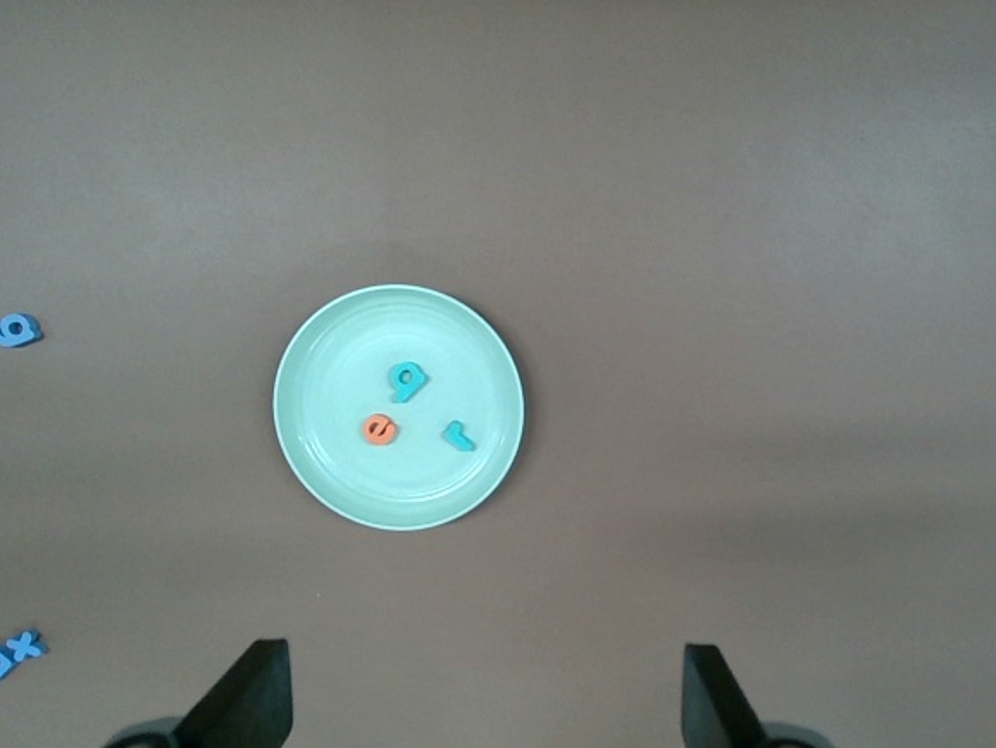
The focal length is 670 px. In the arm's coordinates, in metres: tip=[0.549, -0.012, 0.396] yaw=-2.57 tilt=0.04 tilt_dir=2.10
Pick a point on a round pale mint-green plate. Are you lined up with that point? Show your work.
Round pale mint-green plate: pixel (407, 483)
Going straight down, the gripper lands at: (519, 419)
Offset right in the picture: about -0.096 m
Offset up in the picture: about -0.056 m
Picture right, in the arm's axes = (cos(yaw), sin(yaw)) = (cos(-2.57), sin(-2.57)) = (-0.841, -0.541)
Picture up, in the arm's axes = (-sin(yaw), cos(yaw)) = (0.541, -0.841)
Move = offset right * picture right + offset up * picture up = -0.096 * (-0.841, -0.541) + (-0.056) * (0.541, -0.841) = (0.050, 0.099) m
Target = tip + move = (0.549, -0.012) + (0.050, 0.099) = (0.599, 0.087) m
Length of the move = sqrt(0.050^2 + 0.099^2) = 0.111 m
Lined up (within 0.02 m)? 0.111 >= 0.02, so no
